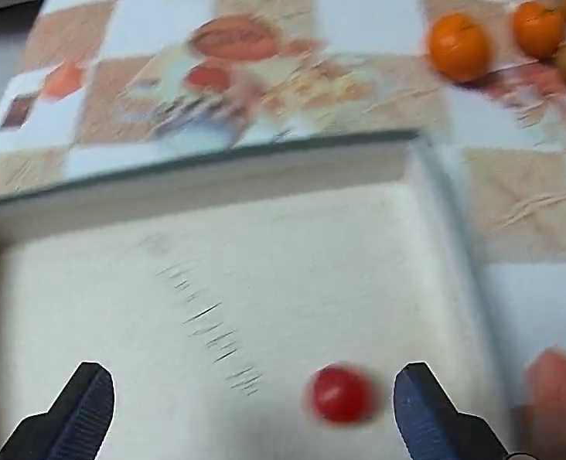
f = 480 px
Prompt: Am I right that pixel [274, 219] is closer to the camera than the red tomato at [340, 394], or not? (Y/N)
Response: N

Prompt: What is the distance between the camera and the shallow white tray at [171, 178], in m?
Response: 0.19 metres

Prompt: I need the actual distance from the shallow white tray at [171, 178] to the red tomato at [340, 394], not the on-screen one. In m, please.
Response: 0.11 metres

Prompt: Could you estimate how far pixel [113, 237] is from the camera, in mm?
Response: 203 millimetres

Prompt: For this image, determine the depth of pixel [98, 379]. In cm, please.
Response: 10 centimetres

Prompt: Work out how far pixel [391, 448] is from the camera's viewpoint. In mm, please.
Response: 164 millimetres

